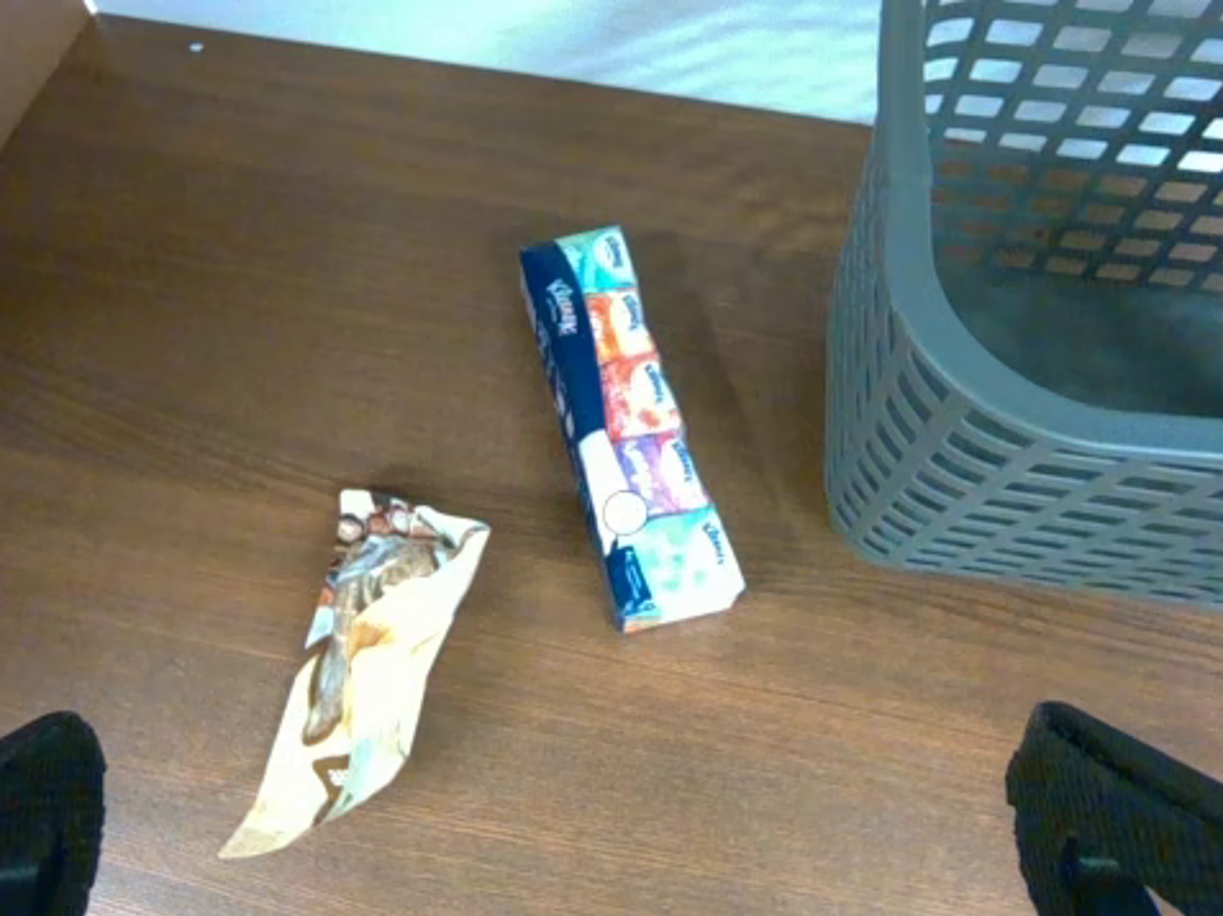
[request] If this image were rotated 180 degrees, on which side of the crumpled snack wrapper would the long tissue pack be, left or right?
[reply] left
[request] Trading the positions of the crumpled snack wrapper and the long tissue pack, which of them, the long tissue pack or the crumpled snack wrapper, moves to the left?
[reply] the long tissue pack
